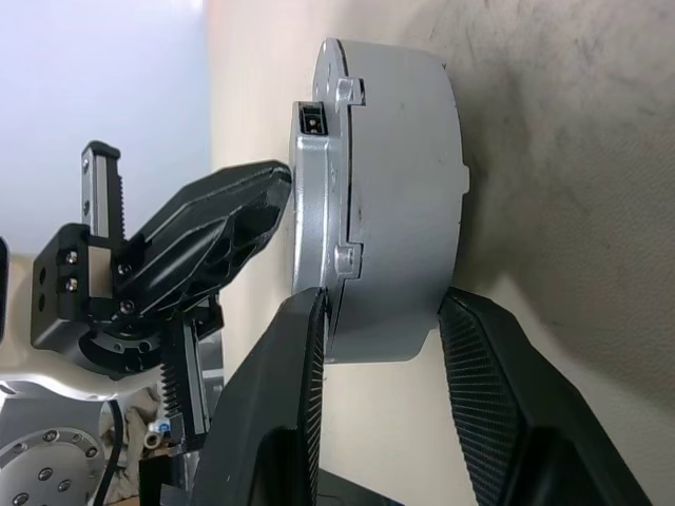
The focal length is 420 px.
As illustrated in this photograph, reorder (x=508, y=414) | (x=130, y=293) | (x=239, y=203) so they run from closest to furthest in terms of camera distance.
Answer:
(x=508, y=414) < (x=239, y=203) < (x=130, y=293)

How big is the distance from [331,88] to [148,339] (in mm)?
123

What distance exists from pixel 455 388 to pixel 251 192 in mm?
69

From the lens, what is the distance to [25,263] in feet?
0.50

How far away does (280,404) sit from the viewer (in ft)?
0.20

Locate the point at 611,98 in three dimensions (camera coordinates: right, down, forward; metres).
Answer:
(0.049, -0.027, 0.072)

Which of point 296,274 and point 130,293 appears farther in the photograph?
point 130,293

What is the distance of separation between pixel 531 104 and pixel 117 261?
0.431 feet

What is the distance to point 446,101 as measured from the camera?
0.288 ft

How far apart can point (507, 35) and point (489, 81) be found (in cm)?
1.0

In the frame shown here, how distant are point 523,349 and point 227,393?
4.9 cm

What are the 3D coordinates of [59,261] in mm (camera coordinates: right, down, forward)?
(-91, 3, 136)

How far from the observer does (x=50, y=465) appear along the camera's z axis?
0.633ft

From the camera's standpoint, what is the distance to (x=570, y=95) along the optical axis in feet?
0.26

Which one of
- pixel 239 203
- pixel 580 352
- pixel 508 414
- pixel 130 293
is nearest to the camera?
pixel 508 414

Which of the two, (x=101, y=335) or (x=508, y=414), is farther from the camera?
(x=101, y=335)

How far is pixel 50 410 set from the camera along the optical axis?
180mm

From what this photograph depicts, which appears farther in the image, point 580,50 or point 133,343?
point 133,343

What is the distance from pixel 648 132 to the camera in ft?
0.22

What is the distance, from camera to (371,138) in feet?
0.28

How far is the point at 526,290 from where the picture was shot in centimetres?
9.4

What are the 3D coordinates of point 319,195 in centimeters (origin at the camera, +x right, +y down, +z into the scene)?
(-0.3, -1.3, 9.1)

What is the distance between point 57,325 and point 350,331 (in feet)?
0.32
